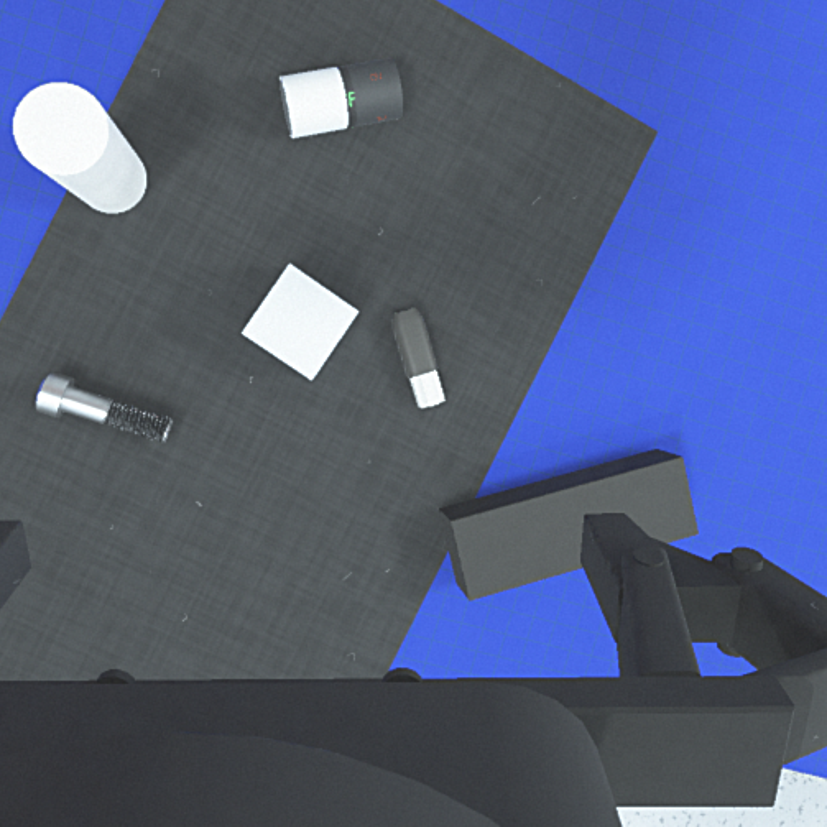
**The block at <300, 321>: still ahead of the fingertips after they advance 14 centimetres in the direction they face?
A. No B. Yes**
B. Yes

**Tell me the along-axis distance from the gripper's tips to the battery at <342, 97>.
A. 22.7 centimetres B. 8.1 centimetres C. 4.9 centimetres D. 13.6 centimetres**
A. 22.7 centimetres

**how much left or right till im lined up with the cylinder at <79, 147>
A. 8.7 centimetres to the right B. 8.7 centimetres to the left**
B. 8.7 centimetres to the left

**left or right to line up w/ the plug at <418, 357>?
A. right B. left**
A. right

**How distant is the bolt at <96, 408> from the gripper fingertips?
A. 10.3 centimetres B. 46.5 centimetres C. 21.9 centimetres**
C. 21.9 centimetres

**sideways move needed to align with the block at <300, 321>?**
1.9 centimetres to the left.

